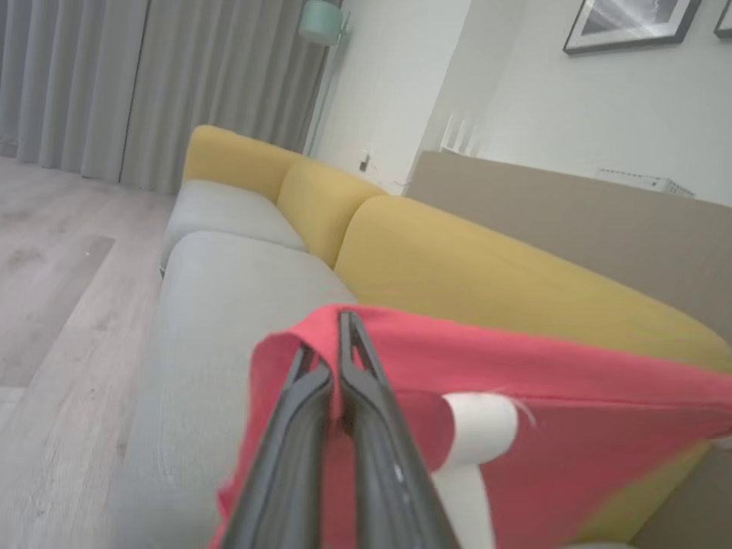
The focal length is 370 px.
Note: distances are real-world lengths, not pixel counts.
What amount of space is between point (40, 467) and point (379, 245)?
105.8 cm

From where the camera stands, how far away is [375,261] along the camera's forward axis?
128.5 cm

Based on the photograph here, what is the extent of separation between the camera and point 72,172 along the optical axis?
2750mm

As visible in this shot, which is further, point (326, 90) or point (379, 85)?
point (326, 90)

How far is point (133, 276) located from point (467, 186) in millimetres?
1433

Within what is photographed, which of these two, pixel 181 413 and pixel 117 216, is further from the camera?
pixel 117 216

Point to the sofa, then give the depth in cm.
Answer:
(203, 321), 73.7 cm

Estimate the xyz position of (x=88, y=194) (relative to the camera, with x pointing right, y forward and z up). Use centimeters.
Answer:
(-190.3, 239.2, 55.8)

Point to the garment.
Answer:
(576, 412)

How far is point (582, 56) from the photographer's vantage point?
4.836ft

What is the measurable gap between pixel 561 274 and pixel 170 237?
1.381 meters

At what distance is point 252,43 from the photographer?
9.822 feet

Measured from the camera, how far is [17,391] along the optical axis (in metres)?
0.799

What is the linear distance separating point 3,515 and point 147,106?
120.93 inches

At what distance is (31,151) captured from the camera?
8.494 ft

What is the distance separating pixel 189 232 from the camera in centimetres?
139.9

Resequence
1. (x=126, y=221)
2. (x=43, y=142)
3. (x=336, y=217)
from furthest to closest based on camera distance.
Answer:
(x=43, y=142) > (x=126, y=221) > (x=336, y=217)

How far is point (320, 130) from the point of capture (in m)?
3.066

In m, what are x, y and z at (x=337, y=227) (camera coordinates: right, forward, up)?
(-0.123, 1.592, 0.199)
